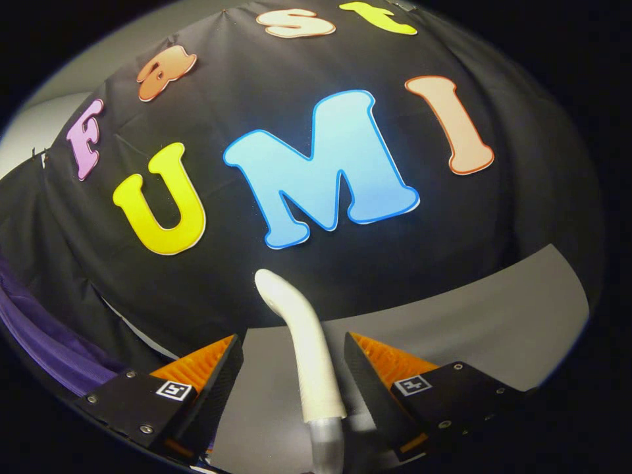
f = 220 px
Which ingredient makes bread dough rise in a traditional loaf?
Yeast

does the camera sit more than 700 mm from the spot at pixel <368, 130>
No

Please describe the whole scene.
A gripper with two orange and black fingers points toward a grey surface, with a curved cream-coloured object between the fingers. Behind it hangs a black cloth with colourful cut-out letters reading "Fast UMI". Some purple fabric is visible at the left.

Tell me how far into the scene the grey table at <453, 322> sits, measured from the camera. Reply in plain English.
Estimated at 193 mm.

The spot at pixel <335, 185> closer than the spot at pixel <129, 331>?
Yes

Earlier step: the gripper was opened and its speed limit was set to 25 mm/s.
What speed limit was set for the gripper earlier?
The gripper's speed limit was set to 25 mm/s.

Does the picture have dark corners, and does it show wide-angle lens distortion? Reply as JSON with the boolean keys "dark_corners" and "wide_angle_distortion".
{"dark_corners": true, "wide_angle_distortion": true}

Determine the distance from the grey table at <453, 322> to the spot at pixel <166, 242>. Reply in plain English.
Close to 662 mm.

